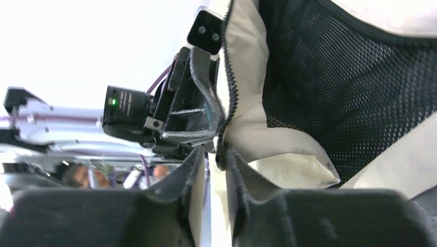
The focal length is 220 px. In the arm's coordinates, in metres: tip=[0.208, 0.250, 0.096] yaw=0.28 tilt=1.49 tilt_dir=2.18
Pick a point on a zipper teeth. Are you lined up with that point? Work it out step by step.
Zipper teeth: pixel (230, 67)
Spot straight below the gripper: (328, 156)
Error right in the image ≈ 0.015 m, after correcting for the viewing angle (in raw pixels, the point is left of the landing spot)
Error up in the image ≈ 0.056 m
Image right, in the arm's axes = (cos(yaw), sin(yaw)) = (cos(0.28), sin(0.28)) = (0.961, 0.276)
Image up, in the arm's axes = (-sin(yaw), cos(yaw)) = (-0.276, 0.961)
Move = error right × image right + error up × image up = 0.015 × (0.961, 0.276) + 0.056 × (-0.276, 0.961) = (-0.001, 0.058) m
Goal = tip + move = (0.208, 0.250) + (-0.001, 0.058) = (0.207, 0.308) m
Distance to move = √((-0.001)² + 0.058²) = 0.058 m
Lined up (within 0.02 m)? 0.058 ≥ 0.02, so no
